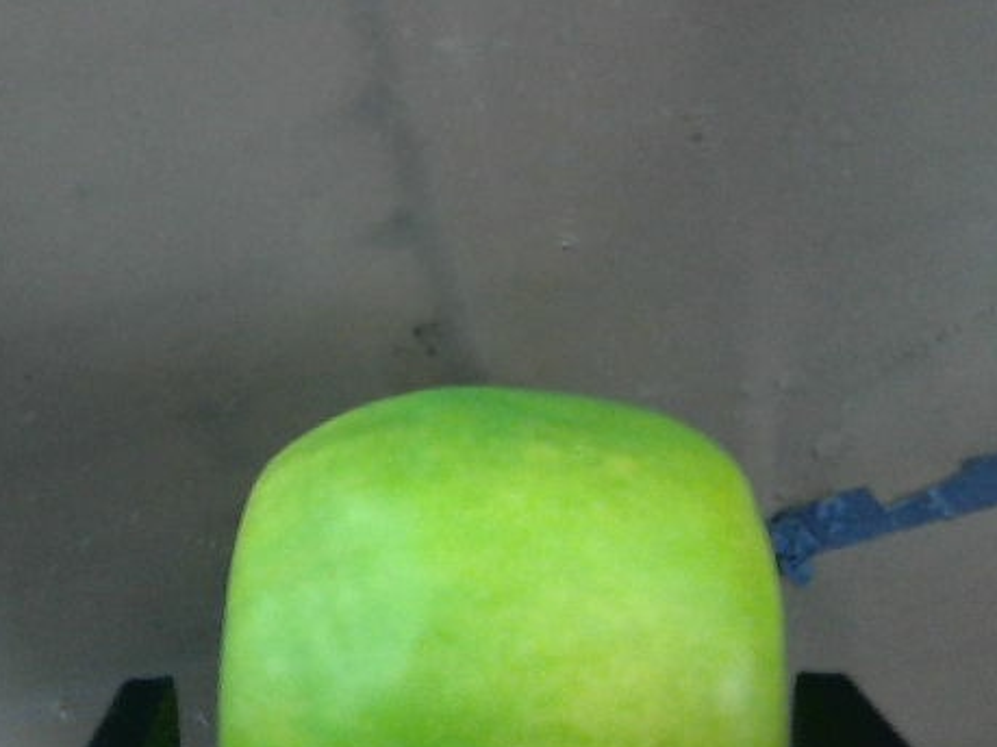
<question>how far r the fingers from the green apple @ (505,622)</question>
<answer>About 0.062 m.</answer>
